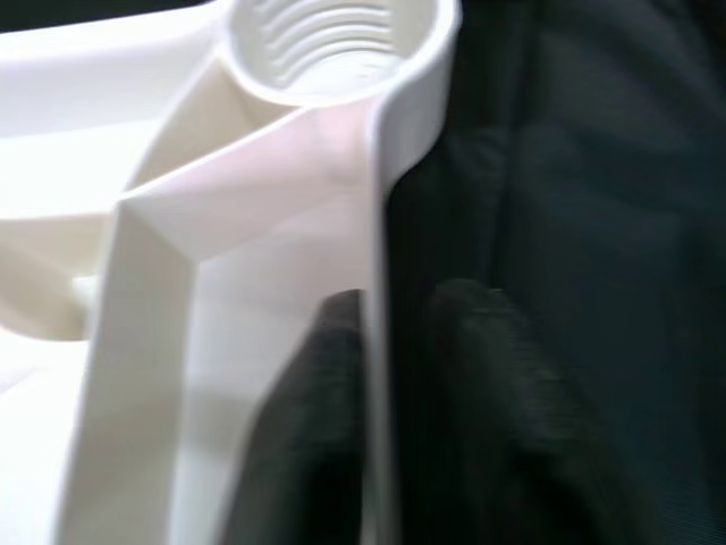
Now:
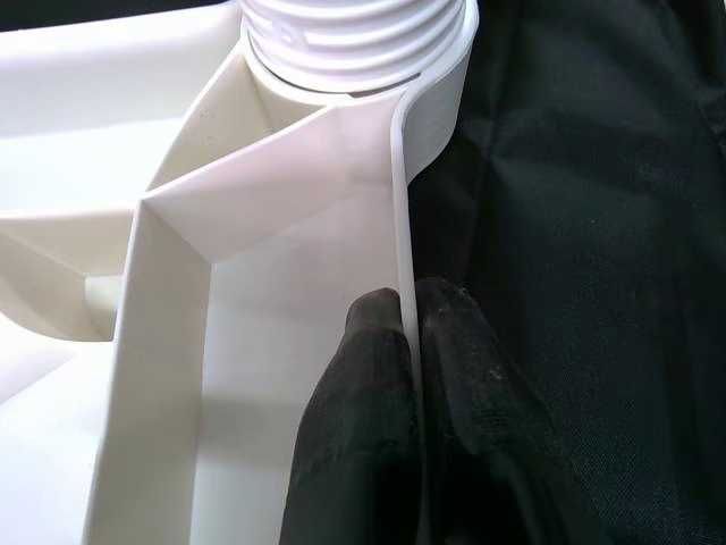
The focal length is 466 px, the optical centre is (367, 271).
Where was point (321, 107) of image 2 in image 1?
[298, 108]
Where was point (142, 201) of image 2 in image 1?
[120, 201]
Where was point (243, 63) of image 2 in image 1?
[224, 63]
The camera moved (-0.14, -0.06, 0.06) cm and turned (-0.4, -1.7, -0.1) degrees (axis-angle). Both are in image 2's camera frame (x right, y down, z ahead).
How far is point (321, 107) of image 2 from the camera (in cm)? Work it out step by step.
In image 1: (298, 108)
Lens distortion: small
With the camera's turn undone = (298, 108) rotated by (0.4, 1.7, 0.1) degrees = (312, 105)
Shift in x = 312 − 321 = -9 px, too small to triangulate
Depth by eye ≈ 12.4 cm
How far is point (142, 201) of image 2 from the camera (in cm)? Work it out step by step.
In image 1: (120, 201)
Lens distortion: small
With the camera's turn undone = (120, 201) rotated by (0.4, 1.7, 0.1) degrees = (137, 198)
Shift in x = 137 − 142 = -5 px, too small to triangulate
Depth by eye ≈ 12.7 cm
